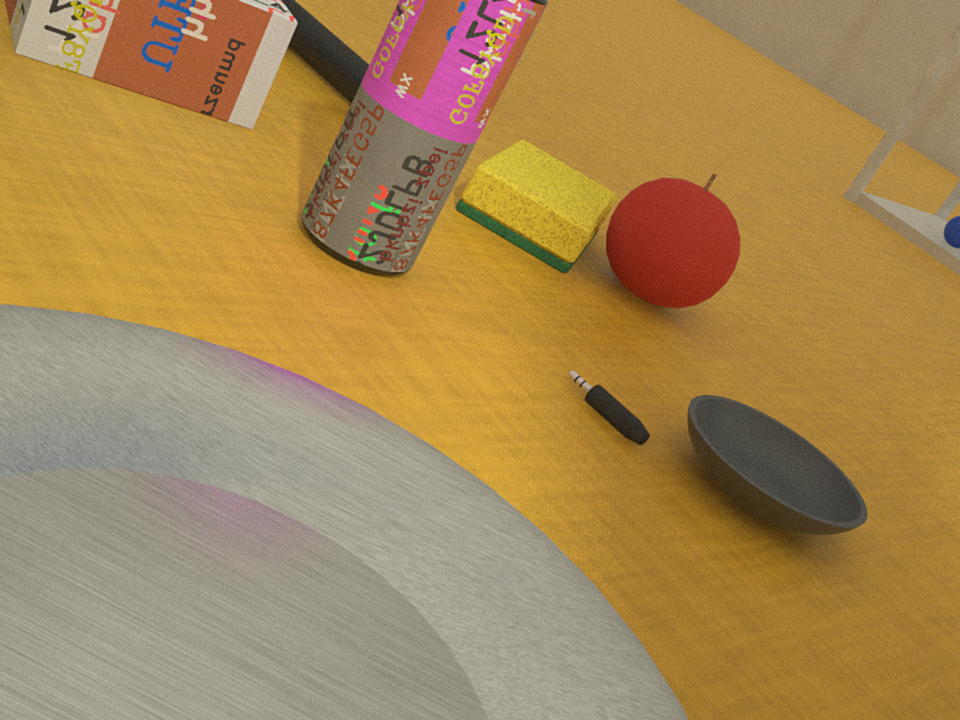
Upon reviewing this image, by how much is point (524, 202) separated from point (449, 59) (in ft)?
0.558

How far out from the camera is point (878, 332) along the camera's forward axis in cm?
84.5

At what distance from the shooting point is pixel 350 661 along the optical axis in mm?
265

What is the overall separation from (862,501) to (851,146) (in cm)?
166.4

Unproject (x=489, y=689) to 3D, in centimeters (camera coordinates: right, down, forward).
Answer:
(0.2, 8.2, 27.8)

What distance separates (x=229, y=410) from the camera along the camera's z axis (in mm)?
316

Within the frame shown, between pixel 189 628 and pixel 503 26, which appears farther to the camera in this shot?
pixel 503 26

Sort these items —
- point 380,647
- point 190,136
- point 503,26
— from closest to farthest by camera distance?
point 380,647, point 503,26, point 190,136

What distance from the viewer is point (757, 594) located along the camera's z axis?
1.310 feet

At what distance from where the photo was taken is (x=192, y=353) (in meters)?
0.325

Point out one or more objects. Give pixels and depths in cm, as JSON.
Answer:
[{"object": "plug", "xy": [612, 410], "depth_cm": 45.9}, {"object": "sponge", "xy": [537, 204], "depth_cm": 59.3}]

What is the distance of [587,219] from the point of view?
0.604 metres

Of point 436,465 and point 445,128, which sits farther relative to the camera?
point 445,128

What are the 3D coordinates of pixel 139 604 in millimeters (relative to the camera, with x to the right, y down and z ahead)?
(-75, 54, 248)

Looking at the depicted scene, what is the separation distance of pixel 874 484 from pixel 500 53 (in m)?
0.286

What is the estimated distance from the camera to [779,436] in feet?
1.650

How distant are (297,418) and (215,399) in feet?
0.081

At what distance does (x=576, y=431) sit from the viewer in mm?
442
